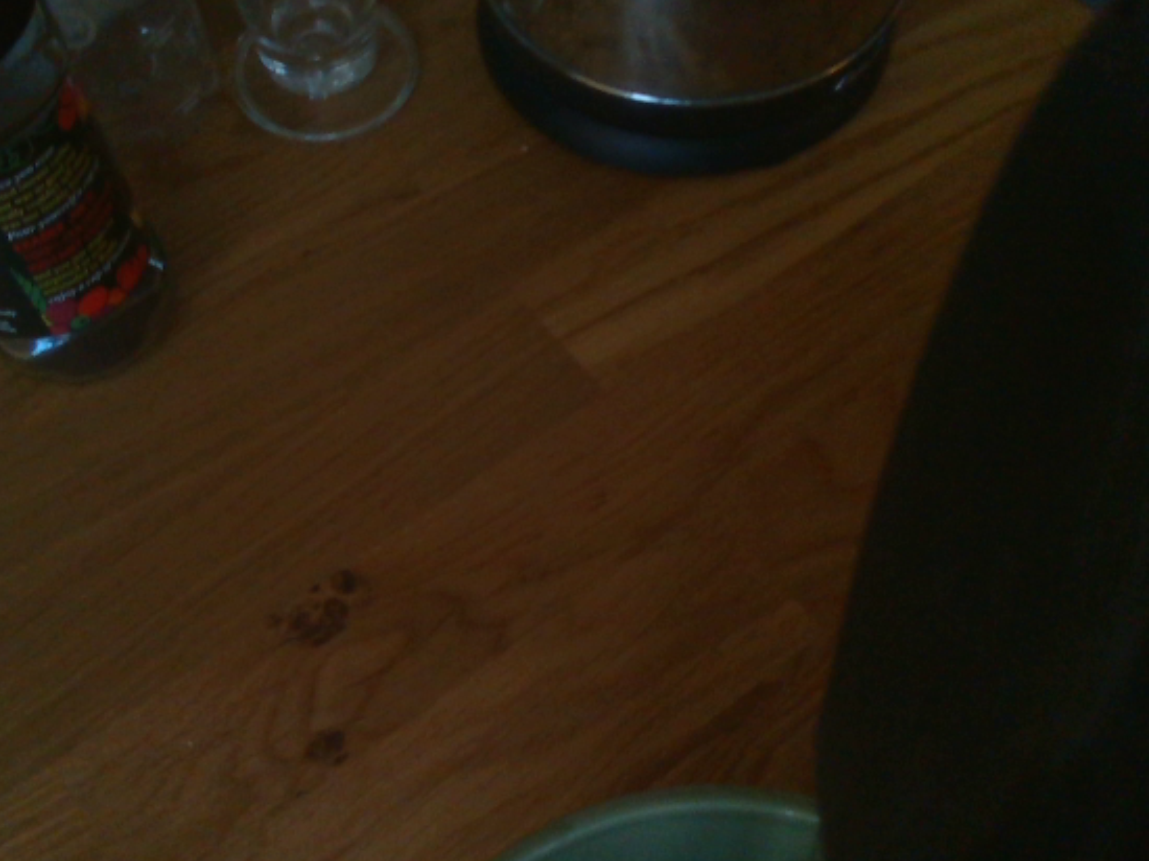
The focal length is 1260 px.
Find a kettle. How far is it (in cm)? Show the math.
Position in the image: (688, 30)
Endpoints: (481, 49), (888, 49)
Size in pixels = 888 - 481 = 407 px
True size ≈ 14.9 cm
Distance from the camera = focal length × true size / size in pixels = 1260 × 14.9 / 407 = 46.1 cm
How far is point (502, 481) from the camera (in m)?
0.408
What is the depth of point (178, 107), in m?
0.471
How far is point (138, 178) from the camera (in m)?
0.467
